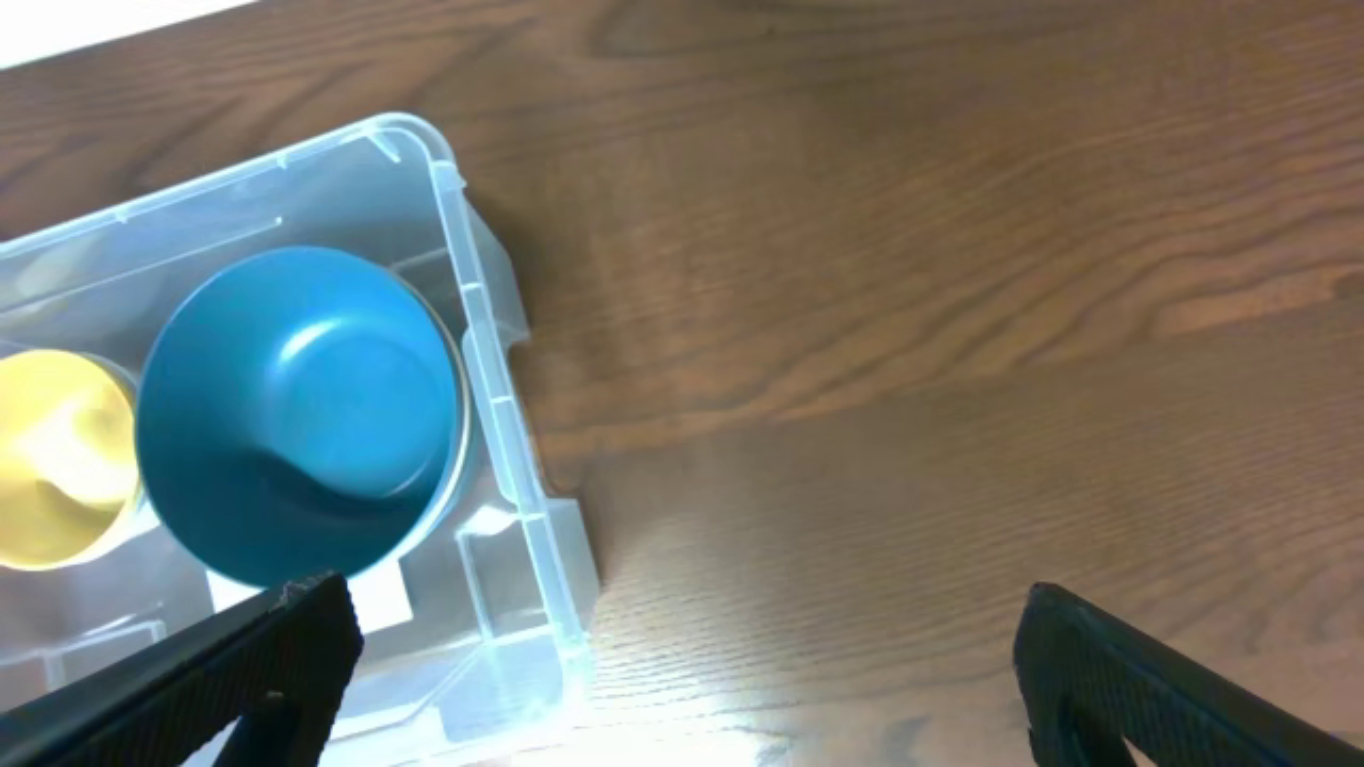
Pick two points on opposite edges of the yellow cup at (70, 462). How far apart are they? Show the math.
Actual span ≈ 12.2 cm
Endpoints: (70, 352), (70, 563)
Apparent span = 563 - 352 = 211 px
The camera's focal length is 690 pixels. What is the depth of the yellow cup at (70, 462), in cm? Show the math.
Depth = focal length · actual span / apparent span = 690 · 12.2 / 211 = 39.9 cm
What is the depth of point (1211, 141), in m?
0.399
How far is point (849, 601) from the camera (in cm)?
39.8
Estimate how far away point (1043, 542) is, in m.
0.390
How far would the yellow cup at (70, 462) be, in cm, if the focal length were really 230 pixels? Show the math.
Depth = focal length · actual span / apparent span = 230 · 12.2 / 211 = 13.3 cm
